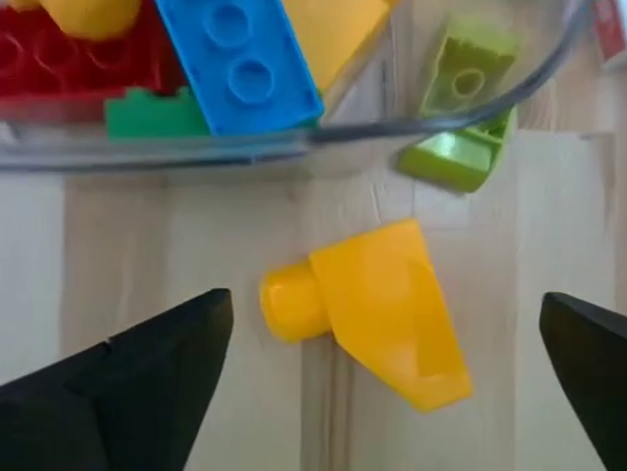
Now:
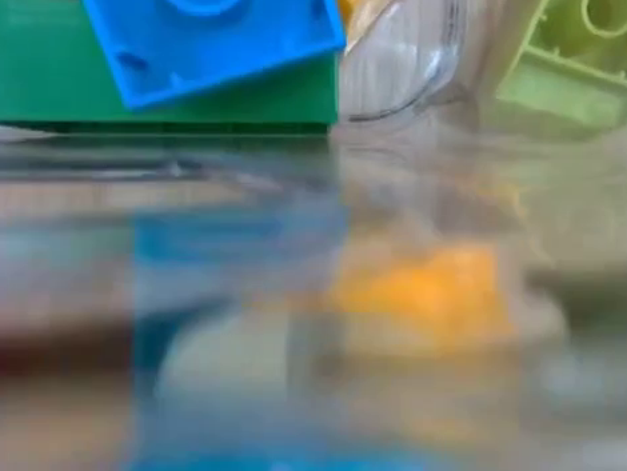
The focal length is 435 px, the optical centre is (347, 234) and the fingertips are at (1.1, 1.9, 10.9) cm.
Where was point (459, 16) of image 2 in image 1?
[390, 96]
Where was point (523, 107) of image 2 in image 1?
[429, 155]
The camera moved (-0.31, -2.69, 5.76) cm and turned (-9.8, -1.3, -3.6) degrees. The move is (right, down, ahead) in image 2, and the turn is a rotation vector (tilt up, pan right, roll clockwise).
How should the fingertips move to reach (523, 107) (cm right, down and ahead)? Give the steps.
Same point in image 1: (429, 155)
Lens distortion: small
Without the rotation = (429, 155) rotated by (9.8, 1.3, 3.6) degrees = (451, 80)
Disparity in x = 451 - 523 = -72 px
Pixels from centre = 451 - 347 = 104 px
Depth = (focal length * move right - pixels from centre * move ahead) / disparity = (435 * (-0.31) - 104 * 5.76) / (-72) = (-134.85 - 599.04) / (-72) = -733.89 / (-72) = 10.2 cm
Right of the camera = (x - centre x) * depth / focal length = (523 - 347) * 10.2 / 435 = 4.1 cm
Down from the camera = (y - centre y) * depth / focal length = (107 - 234) * 10.2 / 435 = -3.0 cm
From the fingertips = (right, down, depth) - fingertips = (4.1, -3.0, 10.2) - (1.1, 1.9, 10.9) = (3.0, -4.9, -0.7) cm
Would the fingertips close on that exact spot? no
